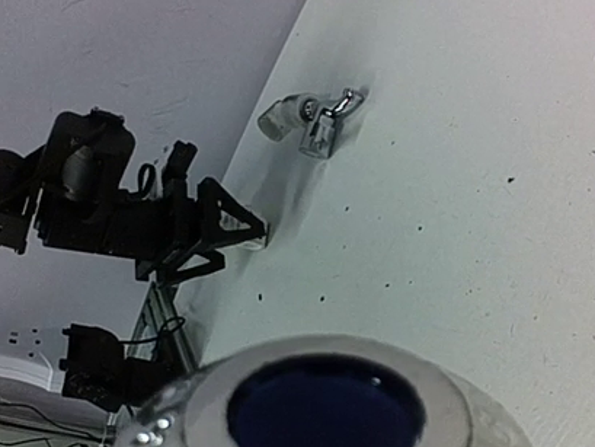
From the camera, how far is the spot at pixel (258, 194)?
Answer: Around 23.5 inches.
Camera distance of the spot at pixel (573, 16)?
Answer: Around 10.8 inches.
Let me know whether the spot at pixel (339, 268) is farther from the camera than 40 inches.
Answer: No.
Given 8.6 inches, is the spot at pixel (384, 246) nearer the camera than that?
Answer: No.
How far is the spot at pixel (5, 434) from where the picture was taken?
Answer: Around 29.9 inches.
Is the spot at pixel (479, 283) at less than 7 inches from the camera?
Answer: No.
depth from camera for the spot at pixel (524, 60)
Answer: Around 11.9 inches.
